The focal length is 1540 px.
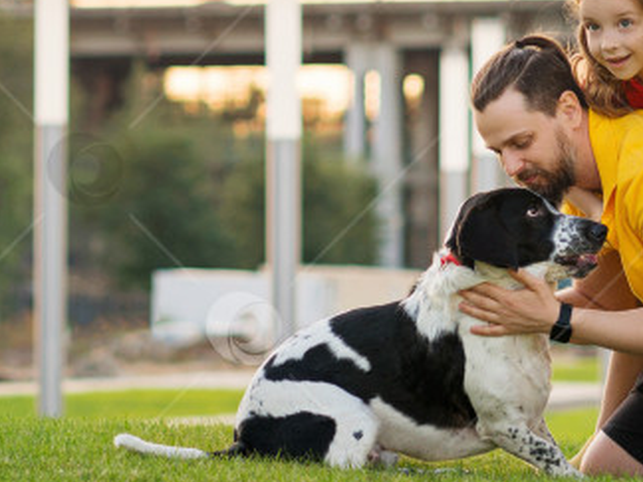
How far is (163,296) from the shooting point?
39.1 meters

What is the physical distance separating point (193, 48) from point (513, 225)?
45599 mm

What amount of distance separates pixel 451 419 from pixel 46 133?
7.00 meters

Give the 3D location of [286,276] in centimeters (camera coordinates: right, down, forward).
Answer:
(-28, 29, 1246)

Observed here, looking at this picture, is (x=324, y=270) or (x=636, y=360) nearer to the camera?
(x=636, y=360)

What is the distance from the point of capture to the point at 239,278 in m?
38.1

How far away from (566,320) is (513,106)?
0.81 metres

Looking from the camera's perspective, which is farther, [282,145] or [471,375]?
[282,145]

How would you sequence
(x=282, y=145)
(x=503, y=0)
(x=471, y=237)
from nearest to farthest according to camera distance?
(x=471, y=237)
(x=282, y=145)
(x=503, y=0)

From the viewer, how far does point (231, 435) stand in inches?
289

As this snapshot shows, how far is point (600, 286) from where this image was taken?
6.36 m

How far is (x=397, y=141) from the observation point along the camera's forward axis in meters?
53.3

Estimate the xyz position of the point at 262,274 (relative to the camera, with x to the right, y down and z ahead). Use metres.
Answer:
(-1.54, 0.89, 40.58)

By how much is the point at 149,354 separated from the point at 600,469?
1076 inches

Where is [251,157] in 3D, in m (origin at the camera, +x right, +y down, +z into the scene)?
(-2.35, -2.79, 51.36)

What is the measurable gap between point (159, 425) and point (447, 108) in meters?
7.97

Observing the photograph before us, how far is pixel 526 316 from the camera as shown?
18.3 feet

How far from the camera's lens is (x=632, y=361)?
22.0 ft

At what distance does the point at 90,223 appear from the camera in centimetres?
5019

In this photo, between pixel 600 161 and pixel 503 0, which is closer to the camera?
pixel 600 161

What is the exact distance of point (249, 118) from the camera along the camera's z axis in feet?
206

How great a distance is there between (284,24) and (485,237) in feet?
22.4

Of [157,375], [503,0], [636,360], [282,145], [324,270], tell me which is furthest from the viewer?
[503,0]
